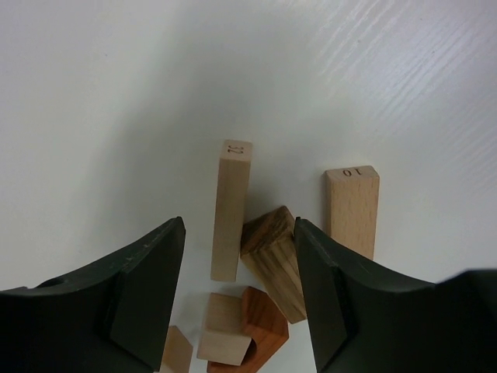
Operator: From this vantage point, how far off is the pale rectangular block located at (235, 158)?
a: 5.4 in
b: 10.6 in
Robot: a
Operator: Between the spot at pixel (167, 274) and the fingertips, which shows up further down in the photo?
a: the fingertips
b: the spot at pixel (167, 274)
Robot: b
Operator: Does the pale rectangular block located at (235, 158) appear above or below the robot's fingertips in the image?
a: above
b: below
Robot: a
